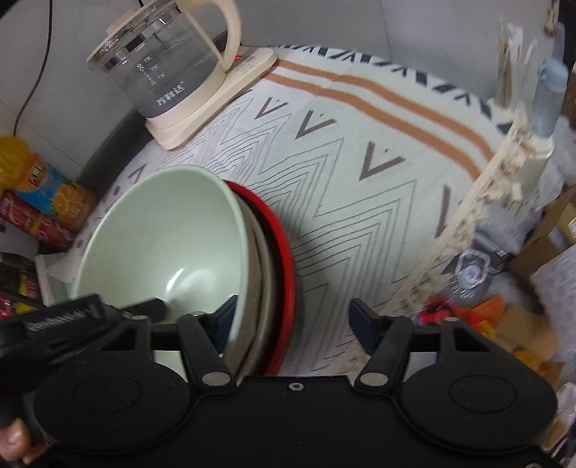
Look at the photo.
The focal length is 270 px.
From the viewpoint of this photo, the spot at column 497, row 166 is 7.5 inches away.
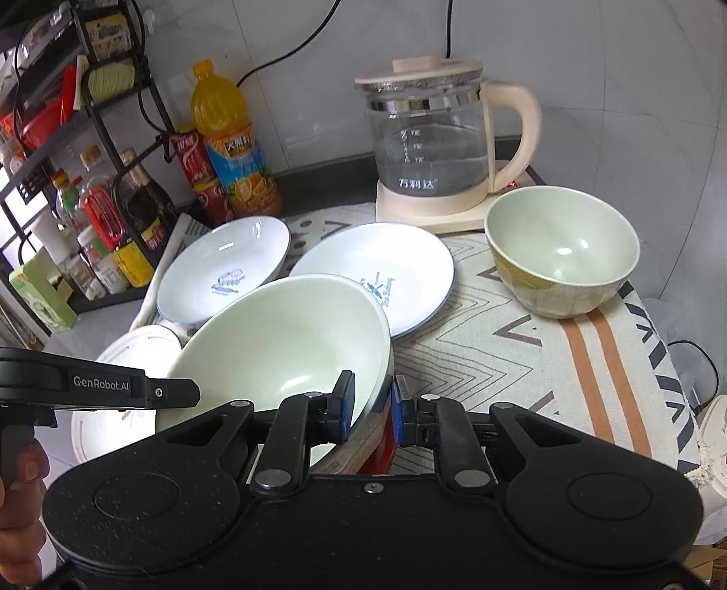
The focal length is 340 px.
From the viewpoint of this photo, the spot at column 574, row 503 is 1.7 inches away.
